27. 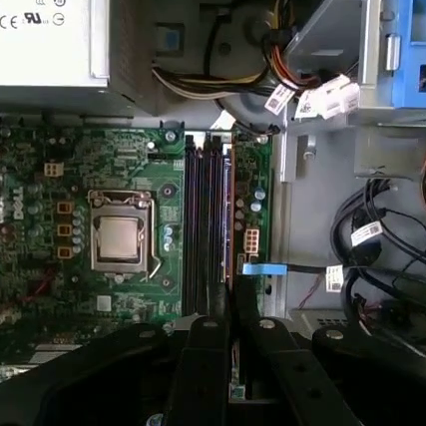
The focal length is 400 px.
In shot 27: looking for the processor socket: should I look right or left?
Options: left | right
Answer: left
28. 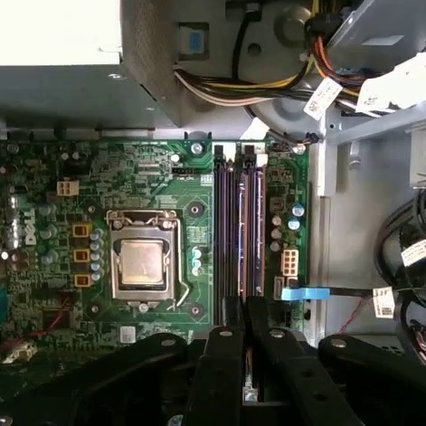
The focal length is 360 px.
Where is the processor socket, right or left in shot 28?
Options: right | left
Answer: left
